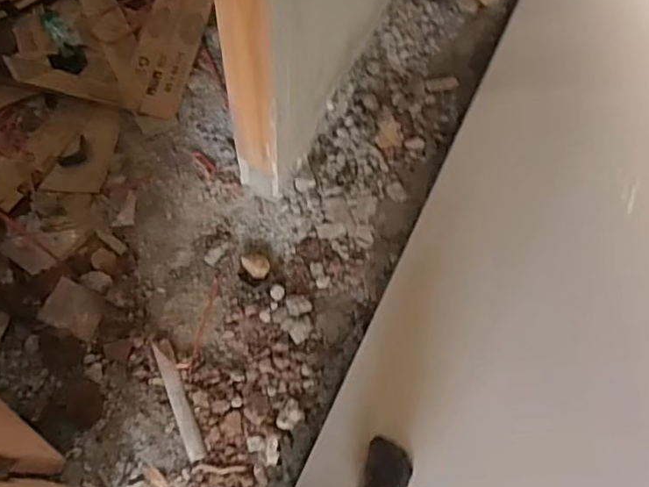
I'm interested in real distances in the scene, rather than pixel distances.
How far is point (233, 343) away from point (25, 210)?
60.3 centimetres

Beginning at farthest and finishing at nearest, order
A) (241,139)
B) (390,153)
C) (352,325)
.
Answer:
(390,153) → (352,325) → (241,139)

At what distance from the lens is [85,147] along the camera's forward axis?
60.79 inches

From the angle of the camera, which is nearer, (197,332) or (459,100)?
(197,332)

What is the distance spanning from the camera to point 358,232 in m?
1.48

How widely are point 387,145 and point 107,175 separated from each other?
0.72 meters

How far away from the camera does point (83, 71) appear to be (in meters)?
1.60

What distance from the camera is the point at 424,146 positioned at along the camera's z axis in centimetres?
155.3

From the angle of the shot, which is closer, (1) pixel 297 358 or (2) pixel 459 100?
(1) pixel 297 358

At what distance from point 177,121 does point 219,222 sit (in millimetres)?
308

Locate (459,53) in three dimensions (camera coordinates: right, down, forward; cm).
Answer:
(37.1, -52.4, 166.2)

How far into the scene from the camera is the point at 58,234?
1441 millimetres

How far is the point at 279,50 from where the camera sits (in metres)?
1.01

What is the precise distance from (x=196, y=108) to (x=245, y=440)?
2.750 feet

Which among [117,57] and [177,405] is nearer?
[177,405]

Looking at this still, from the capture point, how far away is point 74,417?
1.29m

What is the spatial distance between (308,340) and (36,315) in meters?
0.62

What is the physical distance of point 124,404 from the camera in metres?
1.33

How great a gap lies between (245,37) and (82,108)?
0.78 metres

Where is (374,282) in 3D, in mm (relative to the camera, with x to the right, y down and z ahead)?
(118, 92, 1440)

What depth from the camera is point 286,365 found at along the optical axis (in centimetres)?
136.5

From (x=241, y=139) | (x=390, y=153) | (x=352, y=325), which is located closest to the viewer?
(x=241, y=139)

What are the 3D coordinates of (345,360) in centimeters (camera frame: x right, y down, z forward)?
(4.6, 26.2, 136.0)
